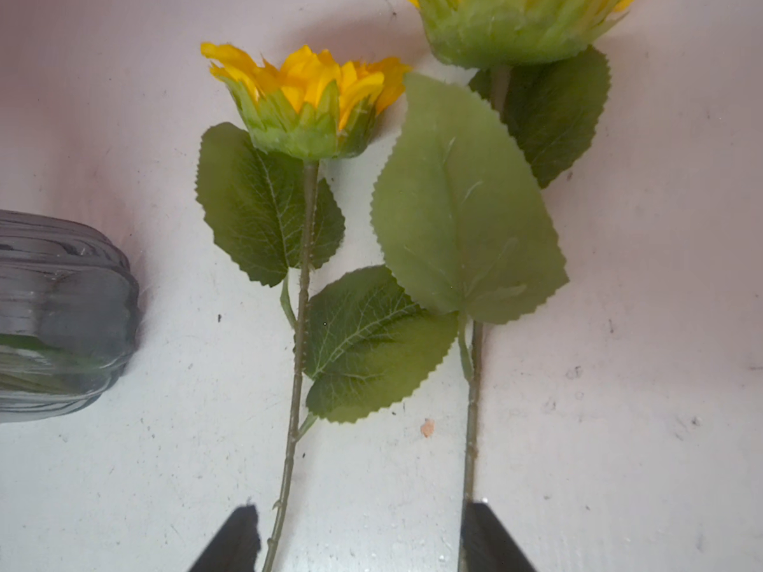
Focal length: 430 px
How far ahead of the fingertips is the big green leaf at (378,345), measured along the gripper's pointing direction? 0.085 m
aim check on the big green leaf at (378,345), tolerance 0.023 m Yep
